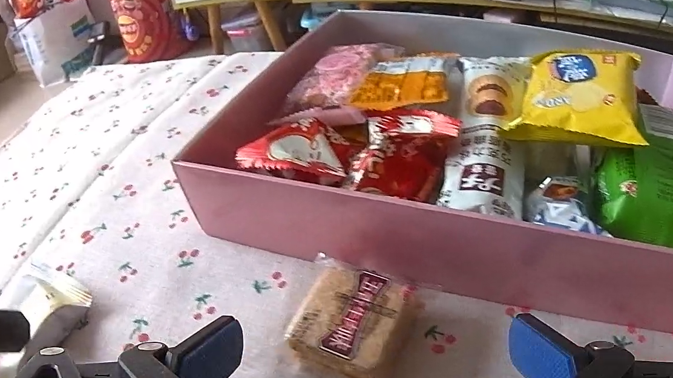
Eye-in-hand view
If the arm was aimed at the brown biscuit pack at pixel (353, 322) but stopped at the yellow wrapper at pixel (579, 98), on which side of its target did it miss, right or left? right
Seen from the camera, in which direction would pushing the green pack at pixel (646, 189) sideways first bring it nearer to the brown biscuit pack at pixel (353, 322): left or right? left
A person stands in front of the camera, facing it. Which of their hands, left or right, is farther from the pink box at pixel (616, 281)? right
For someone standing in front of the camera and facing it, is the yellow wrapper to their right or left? left
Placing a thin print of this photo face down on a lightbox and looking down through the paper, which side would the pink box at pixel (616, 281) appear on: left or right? left
